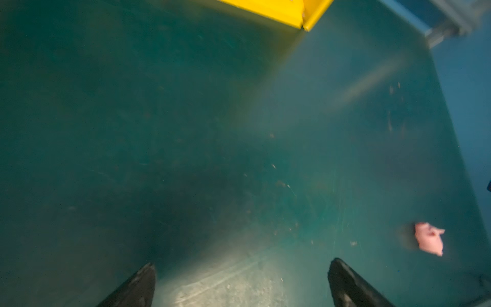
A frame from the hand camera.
In which lateral direction, left or right, does the pink pig sit relative to the gripper? Reply in plain English. Answer: Measured against the claw, the pink pig lies right.
Give the along-axis distance from the fingertip plane to the pink pig. Reply in plain English. Answer: Along where the gripper points, the separation between its tips and the pink pig is 6.0 in.
